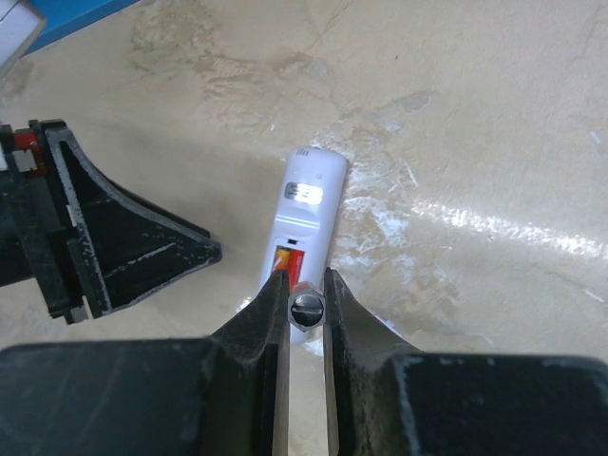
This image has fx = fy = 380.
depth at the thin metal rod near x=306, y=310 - 119 mm
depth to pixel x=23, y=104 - 376 mm
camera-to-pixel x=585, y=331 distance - 226 mm
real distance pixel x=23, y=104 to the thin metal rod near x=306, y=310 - 419 mm
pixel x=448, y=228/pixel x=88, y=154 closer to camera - Pixel x=448, y=228
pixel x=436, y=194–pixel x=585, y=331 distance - 123 mm
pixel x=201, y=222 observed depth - 307 mm
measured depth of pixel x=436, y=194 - 257 mm
